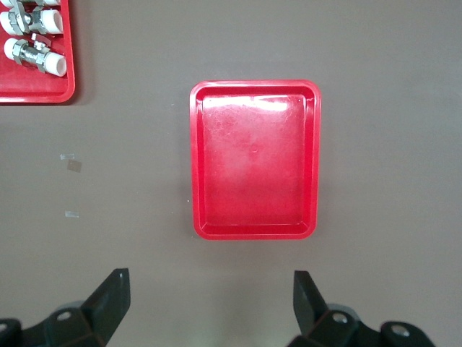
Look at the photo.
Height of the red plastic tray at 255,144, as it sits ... 3.0 centimeters
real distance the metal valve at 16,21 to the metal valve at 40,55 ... 6.4 centimeters
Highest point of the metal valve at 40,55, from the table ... 5.0 centimeters
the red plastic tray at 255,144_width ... 26.2 centimeters
